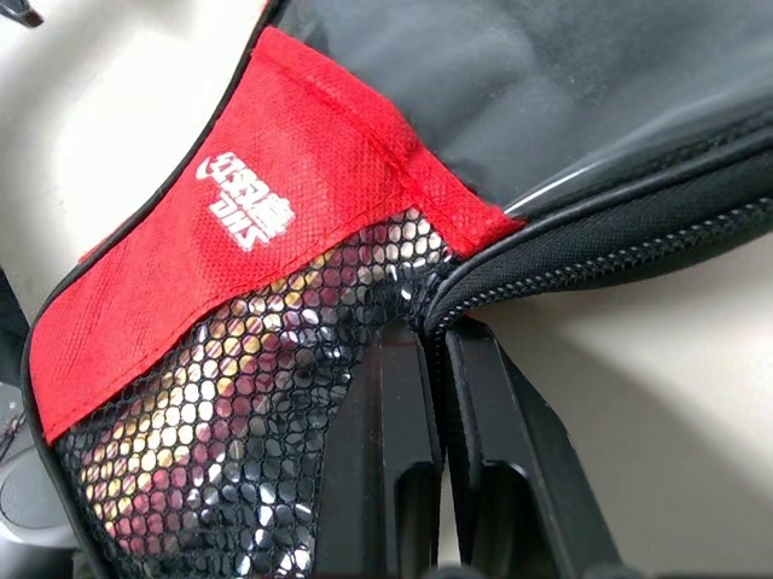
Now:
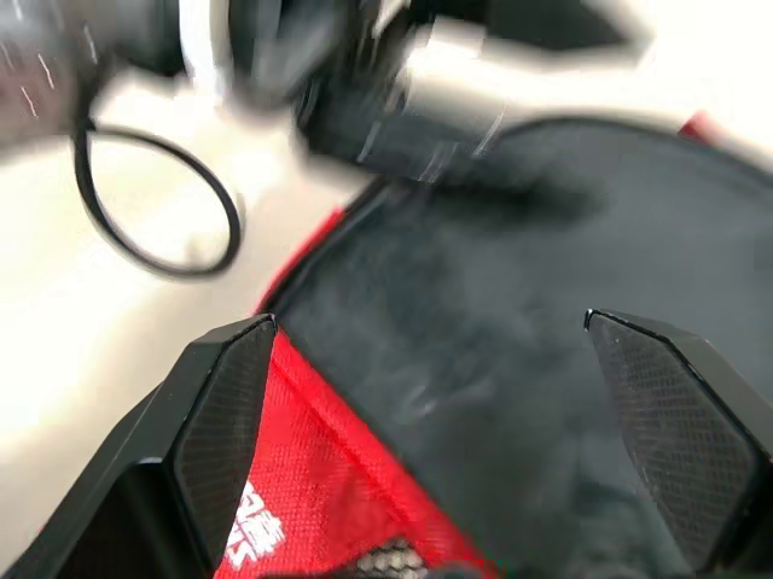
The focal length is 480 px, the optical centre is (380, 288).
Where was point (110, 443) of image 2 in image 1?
on the gripper
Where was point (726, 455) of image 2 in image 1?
on the gripper
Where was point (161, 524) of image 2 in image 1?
on the gripper
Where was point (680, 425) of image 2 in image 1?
on the gripper
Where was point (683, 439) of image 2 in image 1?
on the gripper
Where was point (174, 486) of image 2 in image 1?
on the gripper
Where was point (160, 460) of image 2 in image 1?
on the gripper
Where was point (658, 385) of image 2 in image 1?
on the gripper
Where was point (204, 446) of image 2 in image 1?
on the gripper
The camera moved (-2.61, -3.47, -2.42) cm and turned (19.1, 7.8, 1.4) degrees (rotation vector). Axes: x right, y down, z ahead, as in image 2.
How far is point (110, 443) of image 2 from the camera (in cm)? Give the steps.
Same point in image 1: it moves with the camera, so can't triangulate
Depth by eye ≈ 6.3 cm
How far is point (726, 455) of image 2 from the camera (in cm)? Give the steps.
Same point in image 1: it moves with the camera, so can't triangulate
Depth by eye ≈ 6.2 cm
